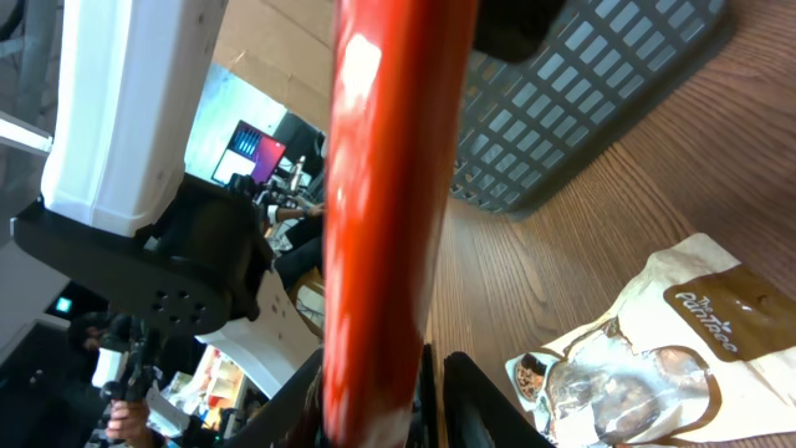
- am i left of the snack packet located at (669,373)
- Yes.
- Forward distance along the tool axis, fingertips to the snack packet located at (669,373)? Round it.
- Along the gripper's pointing direction, the snack packet located at (669,373) lies ahead of the fingertips by 15 centimetres.
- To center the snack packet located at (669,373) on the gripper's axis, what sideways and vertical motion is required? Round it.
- In the end effector's frame, pointing the fingers straight at the snack packet located at (669,373) calls for a shift of 20 centimetres to the right and 15 centimetres down.
